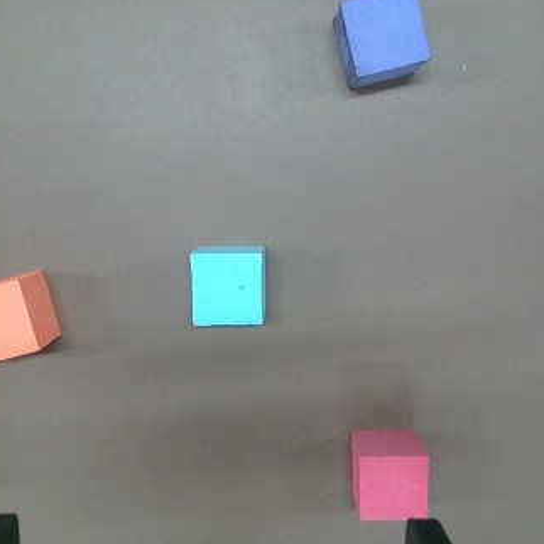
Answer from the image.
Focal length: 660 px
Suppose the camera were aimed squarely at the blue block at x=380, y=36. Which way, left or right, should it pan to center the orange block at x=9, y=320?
Left.
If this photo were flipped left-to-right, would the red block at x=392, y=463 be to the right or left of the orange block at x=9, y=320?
Left.
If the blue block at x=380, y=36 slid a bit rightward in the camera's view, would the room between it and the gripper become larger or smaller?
Larger.
